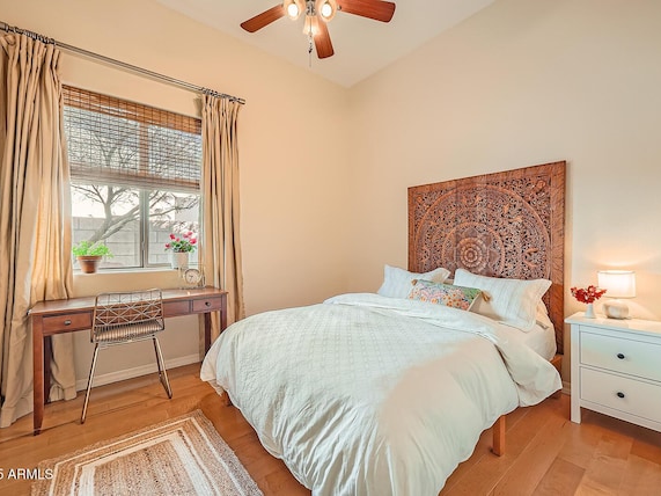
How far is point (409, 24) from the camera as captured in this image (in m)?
2.80

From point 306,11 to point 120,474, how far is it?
117 inches

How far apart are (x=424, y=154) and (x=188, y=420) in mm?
3020

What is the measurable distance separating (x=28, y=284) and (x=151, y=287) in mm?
771

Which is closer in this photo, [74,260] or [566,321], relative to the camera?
[566,321]

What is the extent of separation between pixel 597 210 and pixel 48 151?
3800 millimetres

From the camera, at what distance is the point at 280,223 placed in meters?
3.42

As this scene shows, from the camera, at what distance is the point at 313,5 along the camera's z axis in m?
2.14

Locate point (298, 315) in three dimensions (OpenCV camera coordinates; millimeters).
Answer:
(-220, 469, 2129)

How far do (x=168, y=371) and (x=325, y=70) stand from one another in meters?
3.57

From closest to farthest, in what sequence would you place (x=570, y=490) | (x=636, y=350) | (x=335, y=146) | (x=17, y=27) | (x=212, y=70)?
(x=570, y=490) → (x=636, y=350) → (x=17, y=27) → (x=212, y=70) → (x=335, y=146)

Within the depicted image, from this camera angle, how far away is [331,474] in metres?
1.06

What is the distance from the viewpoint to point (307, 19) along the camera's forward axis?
214 cm

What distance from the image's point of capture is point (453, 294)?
2252 millimetres

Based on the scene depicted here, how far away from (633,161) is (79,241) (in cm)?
402

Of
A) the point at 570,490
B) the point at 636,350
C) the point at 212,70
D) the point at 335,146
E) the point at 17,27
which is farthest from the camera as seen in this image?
the point at 335,146

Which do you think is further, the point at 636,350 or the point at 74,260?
the point at 74,260

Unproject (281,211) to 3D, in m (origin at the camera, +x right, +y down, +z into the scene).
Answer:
(-0.53, -0.41, 3.42)

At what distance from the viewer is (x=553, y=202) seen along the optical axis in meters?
2.22

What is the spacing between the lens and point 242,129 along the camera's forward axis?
10.3 ft

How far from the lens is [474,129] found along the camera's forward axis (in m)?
2.72

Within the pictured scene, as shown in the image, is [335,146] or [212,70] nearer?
[212,70]

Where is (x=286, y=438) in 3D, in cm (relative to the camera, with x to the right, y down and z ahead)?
(-18, 80, 129)
